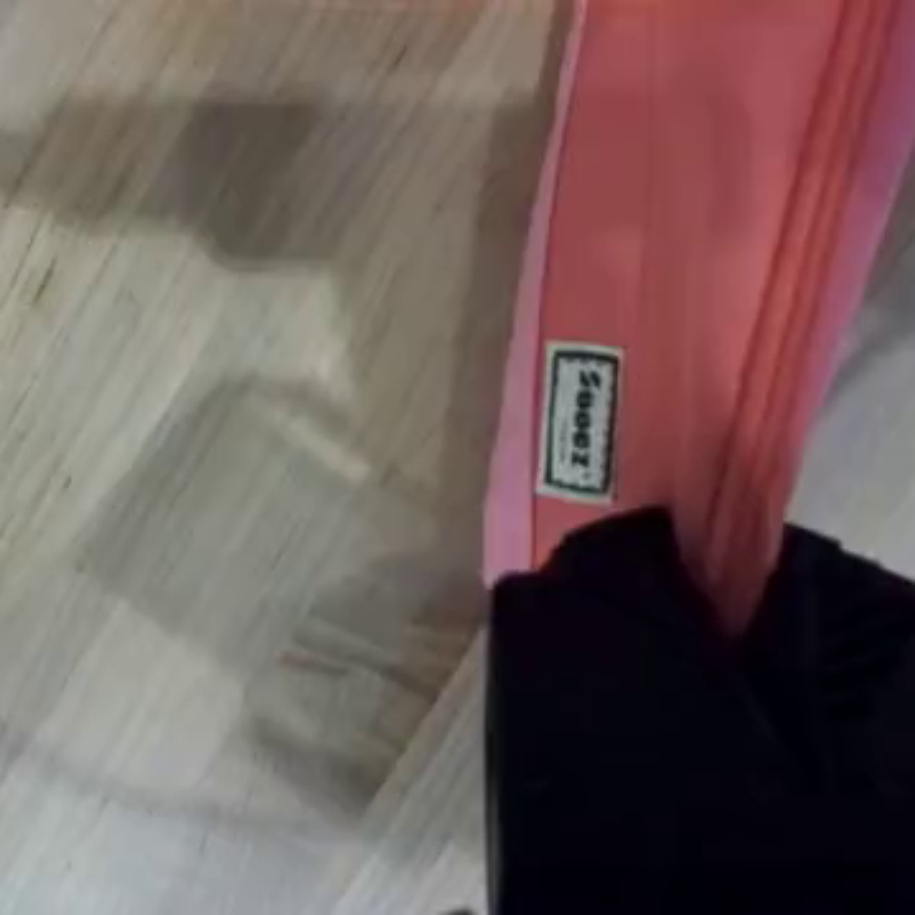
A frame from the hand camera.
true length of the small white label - 3.3 centimetres.
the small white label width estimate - 1.6 centimetres.
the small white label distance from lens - 19.7 centimetres.
